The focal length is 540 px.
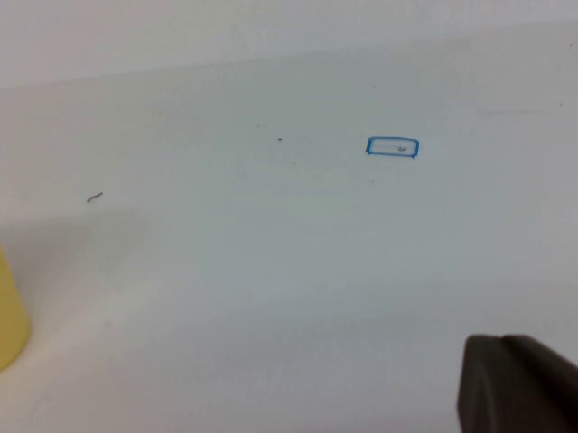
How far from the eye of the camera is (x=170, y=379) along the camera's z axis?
0.928 feet

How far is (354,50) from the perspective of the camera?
1.735 feet

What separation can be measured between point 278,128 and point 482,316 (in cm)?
22.3

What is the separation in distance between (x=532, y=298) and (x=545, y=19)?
0.357 meters

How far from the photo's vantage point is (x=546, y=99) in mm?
442

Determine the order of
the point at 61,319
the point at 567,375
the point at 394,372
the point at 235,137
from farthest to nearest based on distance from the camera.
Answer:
1. the point at 235,137
2. the point at 61,319
3. the point at 394,372
4. the point at 567,375

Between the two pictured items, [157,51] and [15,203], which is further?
[157,51]

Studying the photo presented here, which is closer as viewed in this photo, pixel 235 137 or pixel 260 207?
pixel 260 207

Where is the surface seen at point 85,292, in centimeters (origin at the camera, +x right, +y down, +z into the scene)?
(-11.8, 4.2, 33.0)

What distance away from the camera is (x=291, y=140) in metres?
0.429

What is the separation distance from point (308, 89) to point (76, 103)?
8.30 inches

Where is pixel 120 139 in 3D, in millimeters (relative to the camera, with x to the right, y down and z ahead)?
(-132, -68, 449)

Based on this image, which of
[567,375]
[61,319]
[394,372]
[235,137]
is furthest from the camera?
[235,137]

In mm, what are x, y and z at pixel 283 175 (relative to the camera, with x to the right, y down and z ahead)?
(1, -35, 397)

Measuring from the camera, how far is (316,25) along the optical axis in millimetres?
522

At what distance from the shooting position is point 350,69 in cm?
50.1

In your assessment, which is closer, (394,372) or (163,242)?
(394,372)

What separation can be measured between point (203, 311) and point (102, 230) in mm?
105

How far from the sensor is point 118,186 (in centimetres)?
40.3

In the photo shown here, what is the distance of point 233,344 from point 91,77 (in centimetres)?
35.6

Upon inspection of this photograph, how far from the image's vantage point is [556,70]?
47.3 cm

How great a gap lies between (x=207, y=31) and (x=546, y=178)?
1.069 ft

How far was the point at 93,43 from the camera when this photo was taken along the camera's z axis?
1.701 ft
